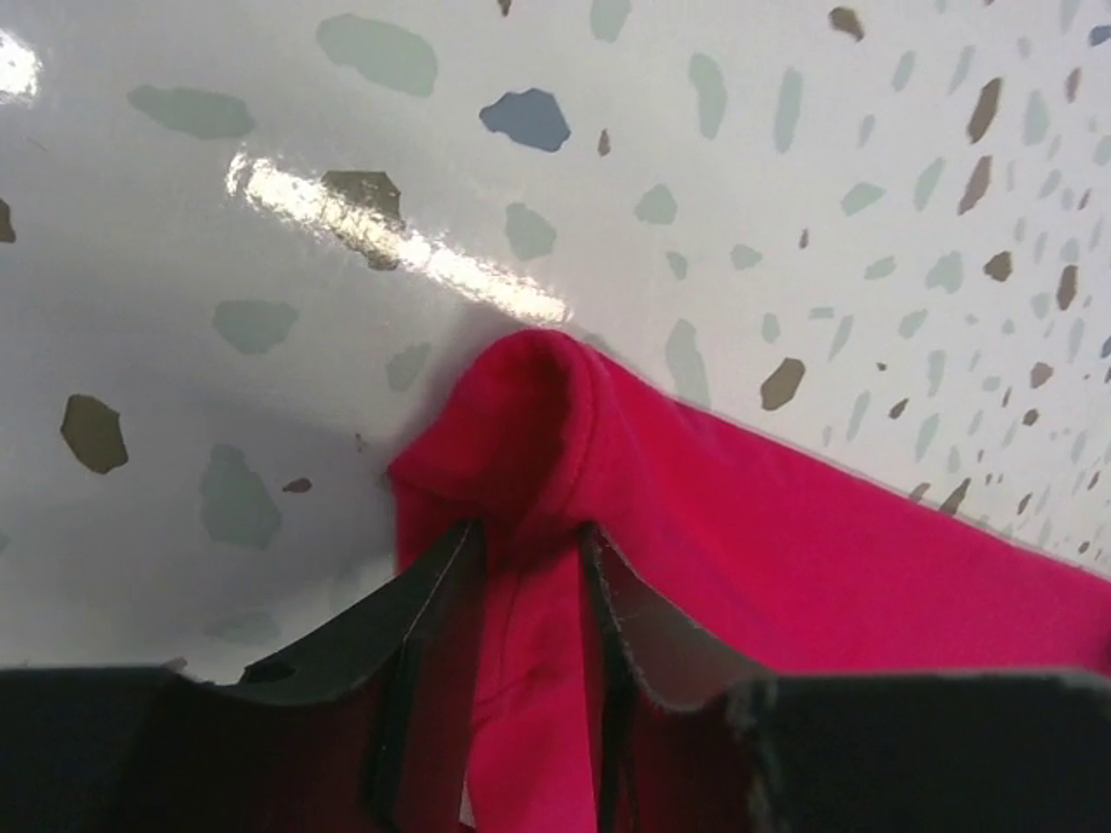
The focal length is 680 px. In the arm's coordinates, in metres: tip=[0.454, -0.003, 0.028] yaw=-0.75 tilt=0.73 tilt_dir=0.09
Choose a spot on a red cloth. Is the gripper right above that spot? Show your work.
Red cloth: at (808, 564)
Spot straight below the gripper: (524, 529)
Offset right in the image ~ 0.118 m
Offset up in the image ~ -0.050 m
Image right, in the arm's axes = (cos(yaw), sin(yaw)) = (cos(-0.75), sin(-0.75)) = (0.732, -0.682)
Image up, in the arm's axes = (-sin(yaw), cos(yaw)) = (0.682, 0.732)
Move = offset right * image right + offset up * image up = 0.118 * (0.732, -0.682) + (-0.050) * (0.682, 0.732) = (0.052, -0.117) m
New position = tip + move = (0.454, -0.003) + (0.052, -0.117) = (0.506, -0.120) m
Distance to move = sqrt(0.052**2 + (-0.117)**2) = 0.128 m
Lined up (within 0.02 m)? 0.128 >= 0.02, so no
